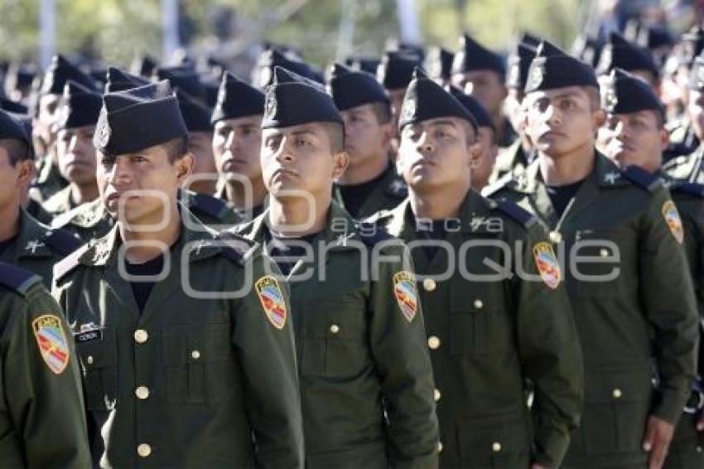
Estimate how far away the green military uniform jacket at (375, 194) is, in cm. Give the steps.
Opposite edges: (341, 204), (403, 180)
Physical size ≈ 33.0 cm
Apparent size = √((403 − 341)² + (204 − 180)²) = 66 px
Focal length ≈ 3020 px
Depth = focal length × physical size ÷ apparent size = 3020 × 33.0 ÷ 66 = 1510.0 cm
